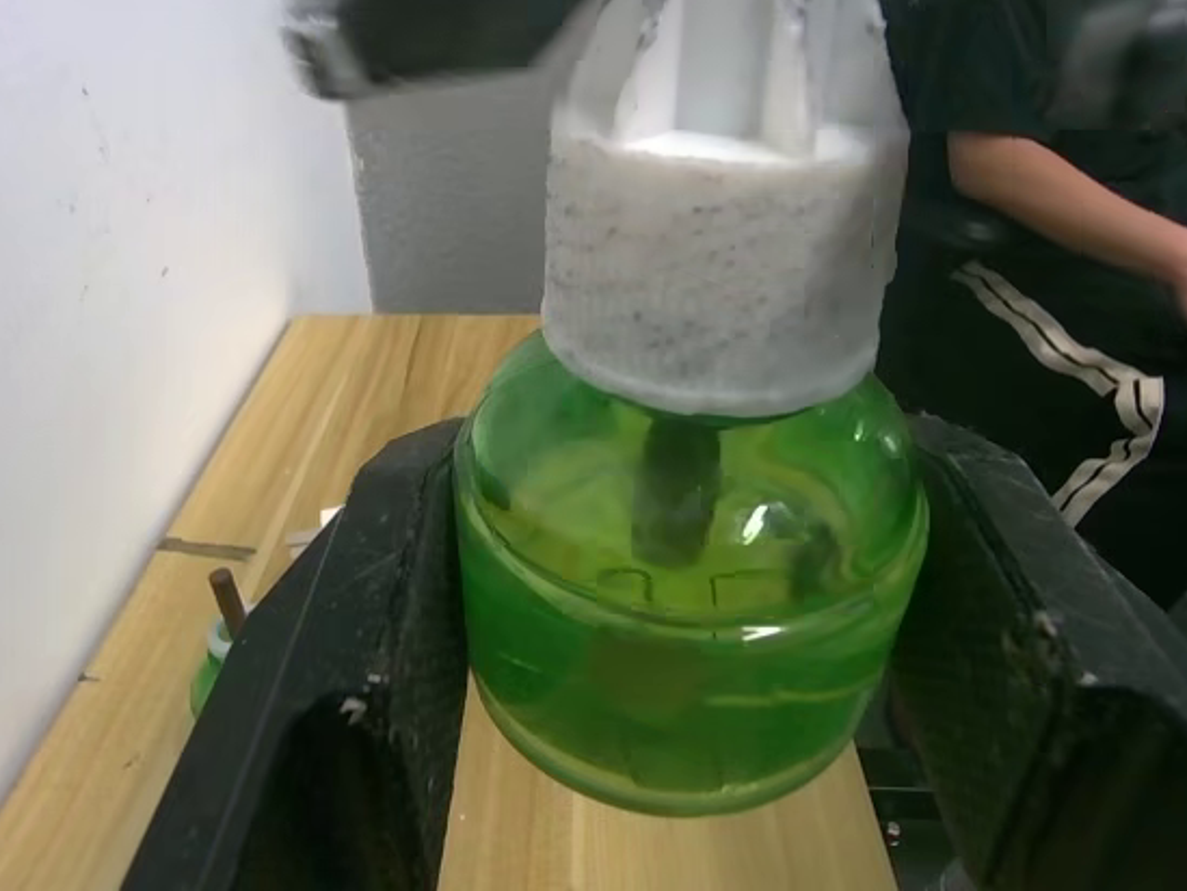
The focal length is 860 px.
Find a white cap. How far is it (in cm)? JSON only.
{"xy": [734, 143], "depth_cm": 5.5}
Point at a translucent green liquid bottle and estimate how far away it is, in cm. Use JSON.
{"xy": [686, 582], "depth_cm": 6.4}
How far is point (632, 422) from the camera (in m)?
0.06
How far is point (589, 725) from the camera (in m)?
0.07
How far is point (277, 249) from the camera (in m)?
0.53
